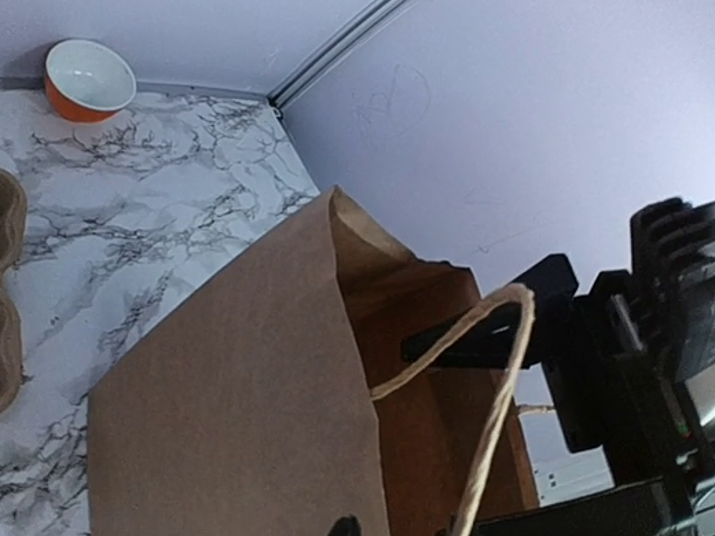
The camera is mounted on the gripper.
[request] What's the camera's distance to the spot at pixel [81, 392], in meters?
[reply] The spot at pixel [81, 392] lies at roughly 0.347 meters from the camera.
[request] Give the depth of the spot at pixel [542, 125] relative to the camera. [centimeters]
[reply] The estimated depth of the spot at pixel [542, 125] from the camera is 66.2 centimeters.
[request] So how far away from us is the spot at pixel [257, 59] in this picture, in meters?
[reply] The camera is separated from the spot at pixel [257, 59] by 0.725 meters.
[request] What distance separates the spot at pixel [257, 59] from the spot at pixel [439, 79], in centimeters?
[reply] As the crow flies, the spot at pixel [257, 59] to the spot at pixel [439, 79] is 30.7 centimeters.
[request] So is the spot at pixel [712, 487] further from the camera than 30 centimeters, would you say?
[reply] no
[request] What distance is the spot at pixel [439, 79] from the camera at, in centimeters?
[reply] The spot at pixel [439, 79] lies at roughly 72.6 centimeters from the camera.
